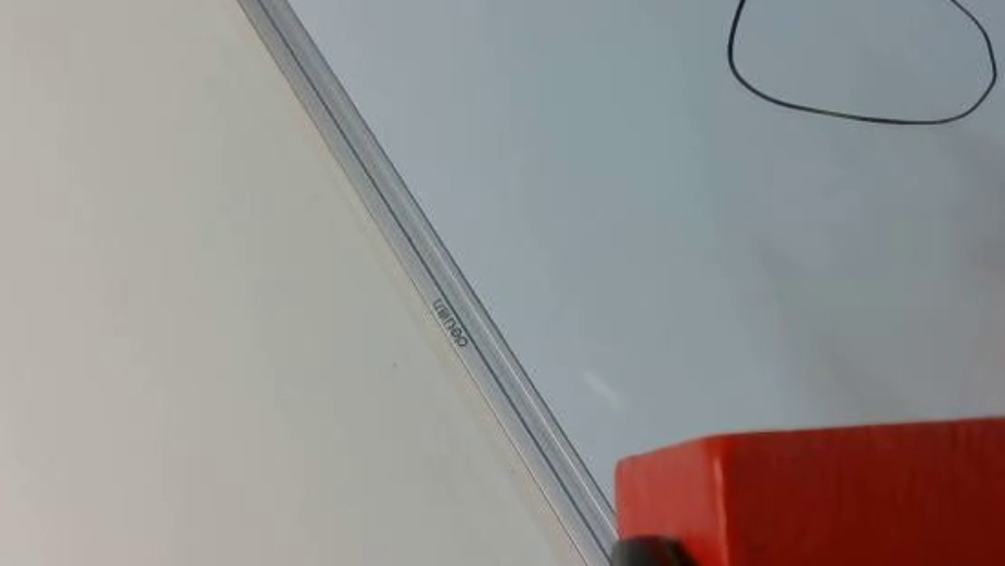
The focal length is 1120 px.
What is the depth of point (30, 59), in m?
0.482
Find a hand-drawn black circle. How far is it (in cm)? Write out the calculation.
Position in the image: (864, 32)
Endpoints: (736, 9), (996, 61)
Size in pixels = √((996 - 736)² + (61 - 9)²) = 265 px
Actual size ≈ 10.8 cm
Distance from the camera = focal length · actual size / size in pixels = 1120 · 10.8 / 265 = 45.6 cm
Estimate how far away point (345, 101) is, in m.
0.465
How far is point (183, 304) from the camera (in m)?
0.429
